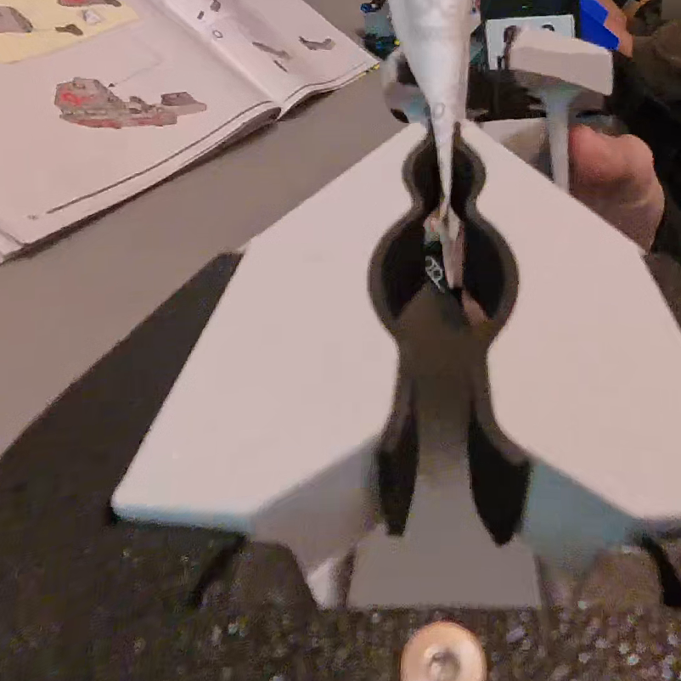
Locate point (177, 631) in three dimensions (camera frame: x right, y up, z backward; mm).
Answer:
(-11, -21, -61)

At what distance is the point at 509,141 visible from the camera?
0.723ft

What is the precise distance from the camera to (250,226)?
32.7 centimetres

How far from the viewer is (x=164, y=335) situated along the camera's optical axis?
90 millimetres

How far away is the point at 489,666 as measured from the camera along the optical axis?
0.06 metres

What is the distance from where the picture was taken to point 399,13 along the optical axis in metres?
0.12

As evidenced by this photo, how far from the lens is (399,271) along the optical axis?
0.10m

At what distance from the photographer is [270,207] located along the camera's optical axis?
34.4 cm

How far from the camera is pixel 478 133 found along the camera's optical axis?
0.12m

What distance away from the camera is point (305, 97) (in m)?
0.41
